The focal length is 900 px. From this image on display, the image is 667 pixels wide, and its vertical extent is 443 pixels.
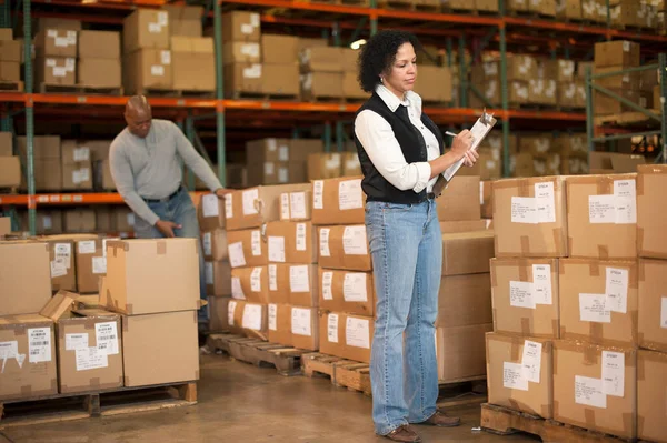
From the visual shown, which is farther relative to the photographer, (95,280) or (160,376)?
(95,280)

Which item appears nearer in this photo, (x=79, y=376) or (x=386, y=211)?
(x=386, y=211)

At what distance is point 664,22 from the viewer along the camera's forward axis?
13.3 metres

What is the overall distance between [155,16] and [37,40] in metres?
1.18

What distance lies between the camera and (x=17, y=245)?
5117 millimetres

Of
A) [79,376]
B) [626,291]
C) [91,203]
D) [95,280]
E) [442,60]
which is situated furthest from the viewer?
[442,60]

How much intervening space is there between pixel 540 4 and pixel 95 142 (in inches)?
242

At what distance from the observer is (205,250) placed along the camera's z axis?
760 centimetres

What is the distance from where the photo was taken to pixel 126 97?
29.9 feet

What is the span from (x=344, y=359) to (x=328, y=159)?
439 cm

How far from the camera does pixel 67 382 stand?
16.0ft

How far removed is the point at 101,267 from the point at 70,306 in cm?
156

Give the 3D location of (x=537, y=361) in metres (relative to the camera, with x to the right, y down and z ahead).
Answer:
(0.91, 0.63, 4.02)

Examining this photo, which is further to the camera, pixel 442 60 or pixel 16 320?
pixel 442 60

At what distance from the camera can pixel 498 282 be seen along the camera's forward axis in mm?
4262

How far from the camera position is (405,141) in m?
4.07

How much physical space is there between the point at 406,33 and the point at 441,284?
1.42 m

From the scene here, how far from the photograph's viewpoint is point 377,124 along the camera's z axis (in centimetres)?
399

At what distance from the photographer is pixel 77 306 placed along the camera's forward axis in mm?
5371

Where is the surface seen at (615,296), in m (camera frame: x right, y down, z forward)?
(1.17, 0.31, 3.73)

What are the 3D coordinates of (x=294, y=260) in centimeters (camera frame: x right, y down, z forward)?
(-28, 27, 630)

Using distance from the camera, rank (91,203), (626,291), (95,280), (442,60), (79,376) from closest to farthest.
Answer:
1. (626,291)
2. (79,376)
3. (95,280)
4. (91,203)
5. (442,60)

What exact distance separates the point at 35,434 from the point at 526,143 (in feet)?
29.5
